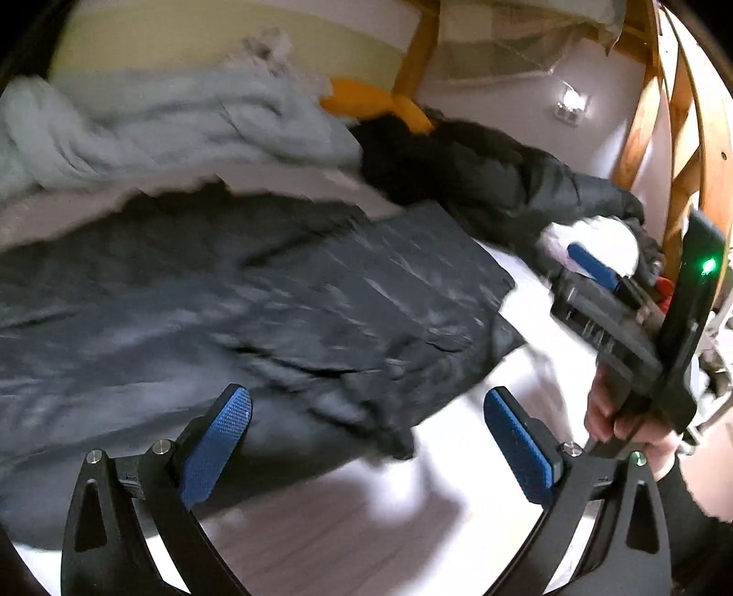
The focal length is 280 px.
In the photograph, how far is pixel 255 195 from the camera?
37.1 centimetres

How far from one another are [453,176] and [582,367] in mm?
401

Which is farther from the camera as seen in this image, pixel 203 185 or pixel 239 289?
pixel 203 185

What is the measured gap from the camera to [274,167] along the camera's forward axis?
0.59m

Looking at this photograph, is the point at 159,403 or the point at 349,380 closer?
the point at 159,403

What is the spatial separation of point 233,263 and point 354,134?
73.6 centimetres

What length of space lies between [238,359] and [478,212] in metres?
0.49

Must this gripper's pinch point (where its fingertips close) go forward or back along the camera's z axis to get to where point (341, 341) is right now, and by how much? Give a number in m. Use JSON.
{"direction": "forward", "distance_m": 0.089}

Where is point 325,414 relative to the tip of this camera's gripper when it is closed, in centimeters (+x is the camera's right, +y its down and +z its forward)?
(-2.4, 3.2, 3.3)

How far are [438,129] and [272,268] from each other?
0.82 metres

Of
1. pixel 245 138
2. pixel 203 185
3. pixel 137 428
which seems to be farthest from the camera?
pixel 245 138

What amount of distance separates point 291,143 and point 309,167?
0.09 m

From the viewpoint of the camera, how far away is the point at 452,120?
723 mm

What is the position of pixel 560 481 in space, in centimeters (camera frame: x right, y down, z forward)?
(5.5, 4.9, 5.3)

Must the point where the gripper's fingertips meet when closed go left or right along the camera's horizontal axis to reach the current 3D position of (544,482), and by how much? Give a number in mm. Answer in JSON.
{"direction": "right", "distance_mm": 51}

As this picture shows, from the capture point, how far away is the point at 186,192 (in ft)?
1.09

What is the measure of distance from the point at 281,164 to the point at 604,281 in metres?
0.70

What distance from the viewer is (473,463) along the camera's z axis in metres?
0.18

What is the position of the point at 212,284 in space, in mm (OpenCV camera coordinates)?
(-136, -19, 226)

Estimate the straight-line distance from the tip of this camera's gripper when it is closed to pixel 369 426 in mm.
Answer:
56

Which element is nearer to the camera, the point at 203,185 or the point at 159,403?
the point at 159,403

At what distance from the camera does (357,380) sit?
19.1 centimetres

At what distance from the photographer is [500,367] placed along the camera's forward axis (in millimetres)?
272

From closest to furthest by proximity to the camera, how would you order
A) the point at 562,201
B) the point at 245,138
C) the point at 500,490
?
the point at 500,490, the point at 562,201, the point at 245,138

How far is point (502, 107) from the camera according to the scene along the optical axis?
762 millimetres

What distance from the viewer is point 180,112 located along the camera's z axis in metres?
0.40

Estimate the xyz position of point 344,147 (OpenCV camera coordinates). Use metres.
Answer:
(-0.057, -0.445, 0.707)
